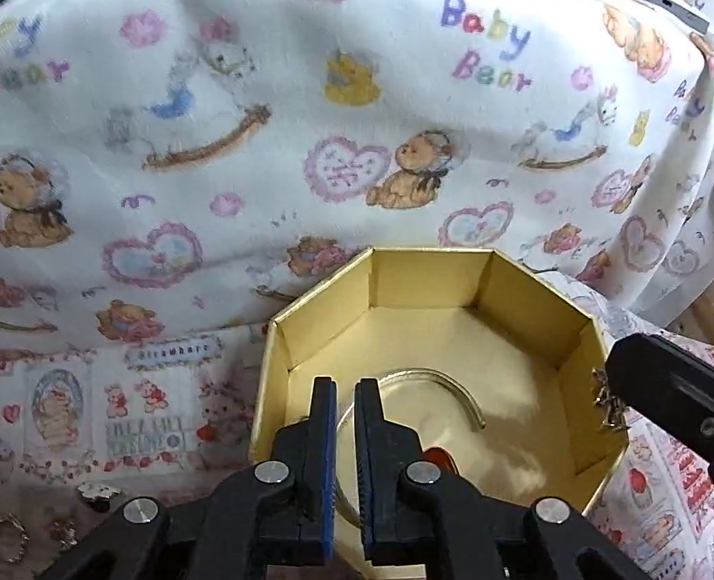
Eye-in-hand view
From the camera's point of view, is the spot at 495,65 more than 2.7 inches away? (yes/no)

yes

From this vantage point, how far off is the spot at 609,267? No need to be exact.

9 inches

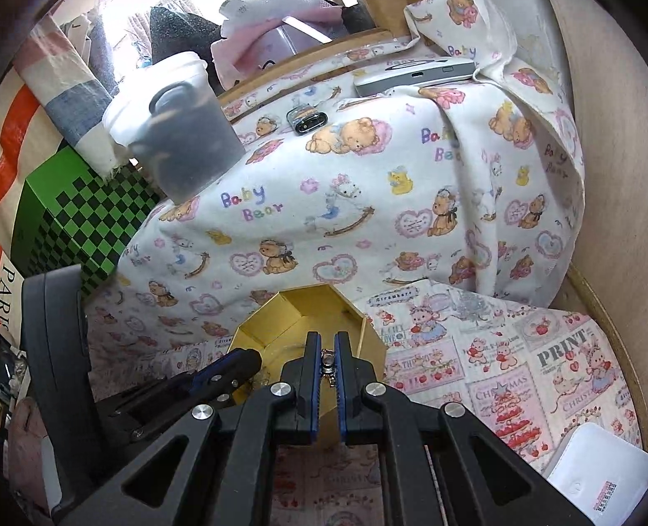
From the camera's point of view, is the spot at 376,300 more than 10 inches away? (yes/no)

no

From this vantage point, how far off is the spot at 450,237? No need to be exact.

7 inches

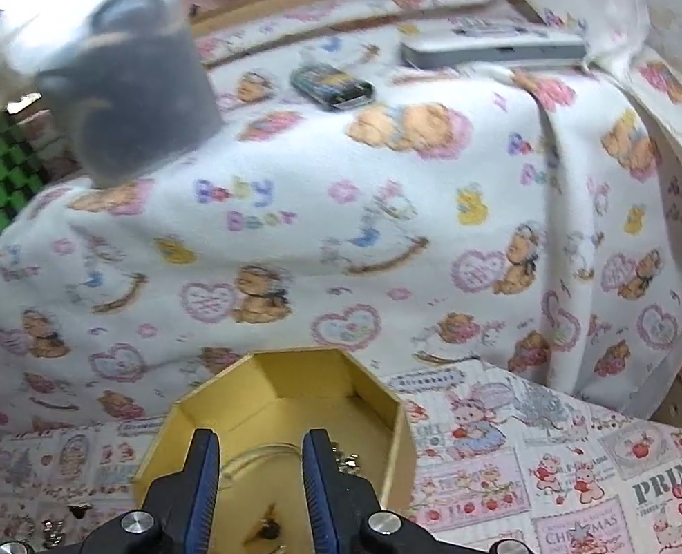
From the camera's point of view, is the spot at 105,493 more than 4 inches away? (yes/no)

yes

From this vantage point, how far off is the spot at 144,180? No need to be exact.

7 inches

